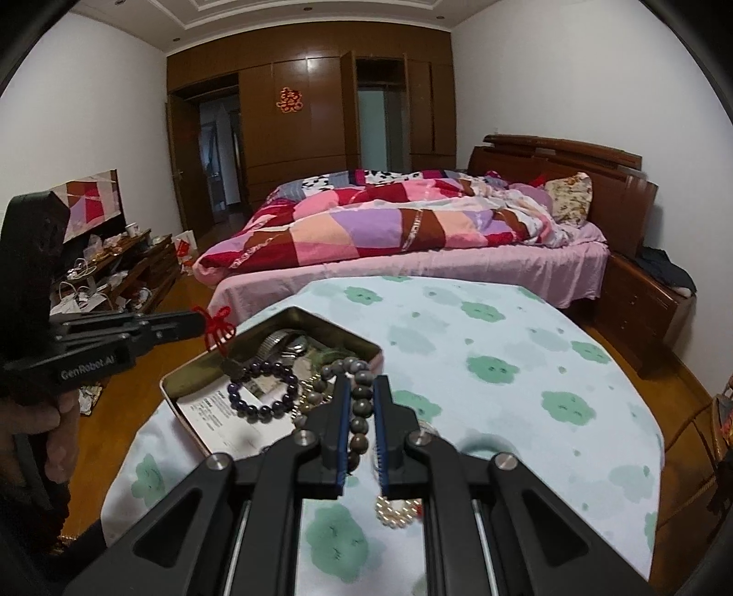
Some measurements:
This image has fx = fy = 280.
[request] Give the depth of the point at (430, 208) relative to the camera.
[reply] 1.12 m
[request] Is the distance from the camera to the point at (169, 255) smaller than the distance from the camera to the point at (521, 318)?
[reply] no
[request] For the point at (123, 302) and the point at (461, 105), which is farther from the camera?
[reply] the point at (461, 105)
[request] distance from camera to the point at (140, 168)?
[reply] 1.83 m
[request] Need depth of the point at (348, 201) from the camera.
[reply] 1.17 m
